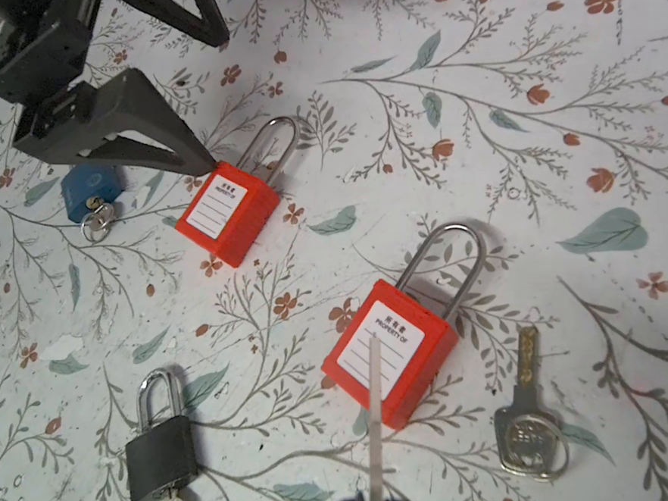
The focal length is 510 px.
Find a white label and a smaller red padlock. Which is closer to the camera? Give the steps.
White label: pixel (217, 204), depth ≈ 27.9 cm
Smaller red padlock: pixel (419, 336), depth ≈ 20.6 cm
Comparison: 20.6 < 27.9
Answer: smaller red padlock
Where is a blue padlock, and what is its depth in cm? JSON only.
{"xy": [91, 185], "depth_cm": 33.6}
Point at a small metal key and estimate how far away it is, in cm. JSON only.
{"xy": [530, 434], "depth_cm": 19.2}
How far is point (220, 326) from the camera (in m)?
0.27
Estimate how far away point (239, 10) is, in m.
0.38
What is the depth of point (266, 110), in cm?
32.5
